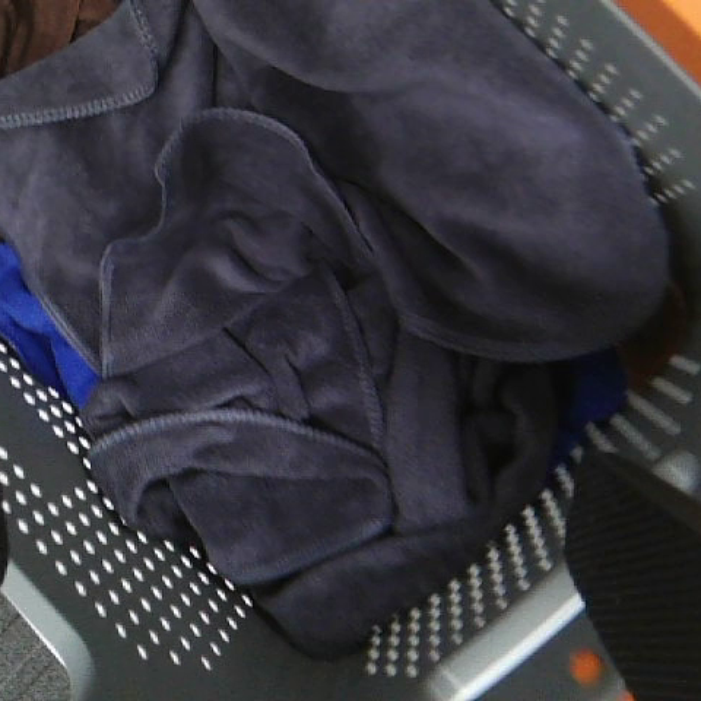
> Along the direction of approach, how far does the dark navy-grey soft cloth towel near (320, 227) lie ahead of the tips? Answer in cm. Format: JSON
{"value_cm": 21.7}
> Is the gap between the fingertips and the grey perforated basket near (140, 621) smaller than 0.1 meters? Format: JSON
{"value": false}
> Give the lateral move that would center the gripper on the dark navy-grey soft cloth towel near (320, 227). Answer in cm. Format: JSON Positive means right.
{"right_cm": 1.9}
